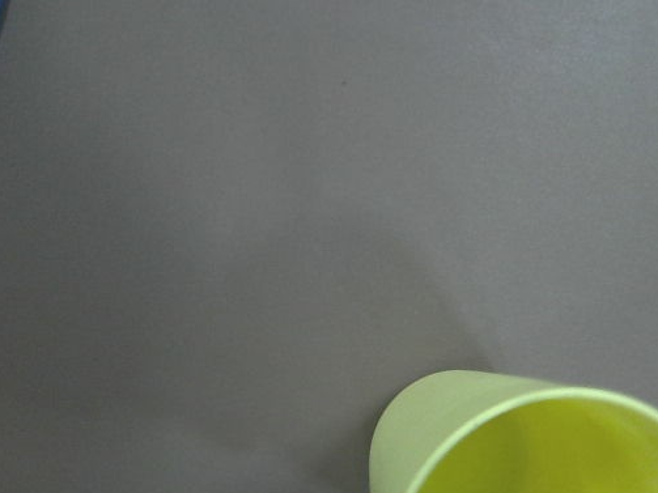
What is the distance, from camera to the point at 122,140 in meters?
0.20

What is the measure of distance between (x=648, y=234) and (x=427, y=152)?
0.09 m

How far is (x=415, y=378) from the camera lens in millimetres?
205

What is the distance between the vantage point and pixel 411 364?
204 millimetres

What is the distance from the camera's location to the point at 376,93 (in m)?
0.21

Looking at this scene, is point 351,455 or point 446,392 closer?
point 446,392

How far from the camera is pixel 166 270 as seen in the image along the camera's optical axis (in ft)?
0.64

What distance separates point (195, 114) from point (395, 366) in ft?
0.35

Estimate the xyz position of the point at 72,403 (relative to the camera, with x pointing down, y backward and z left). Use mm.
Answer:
(49, -192, 80)

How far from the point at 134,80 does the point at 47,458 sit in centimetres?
12.2

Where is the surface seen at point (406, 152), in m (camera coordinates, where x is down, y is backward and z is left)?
(-0.032, -0.206, -0.026)

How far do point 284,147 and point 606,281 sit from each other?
0.12 m

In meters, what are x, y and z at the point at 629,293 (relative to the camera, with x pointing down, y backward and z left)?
(0.016, -0.213, -0.105)

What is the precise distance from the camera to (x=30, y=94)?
19.3 centimetres

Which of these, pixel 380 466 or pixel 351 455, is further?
pixel 351 455

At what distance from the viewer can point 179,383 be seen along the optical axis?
19.6 cm

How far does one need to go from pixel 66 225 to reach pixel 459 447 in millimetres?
145

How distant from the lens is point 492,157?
209 millimetres

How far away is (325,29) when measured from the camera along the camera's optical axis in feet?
0.67

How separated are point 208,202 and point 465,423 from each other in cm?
10.6

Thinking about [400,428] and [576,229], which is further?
[576,229]
